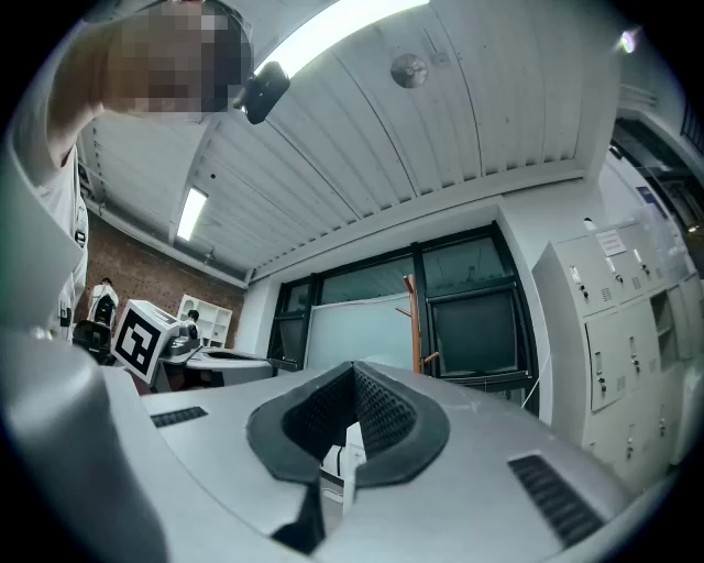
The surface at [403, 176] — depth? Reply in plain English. 1.47 meters.
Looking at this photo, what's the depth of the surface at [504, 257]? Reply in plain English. 1.36 meters, roughly.
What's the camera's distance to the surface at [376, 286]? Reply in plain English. Close to 2.15 meters.
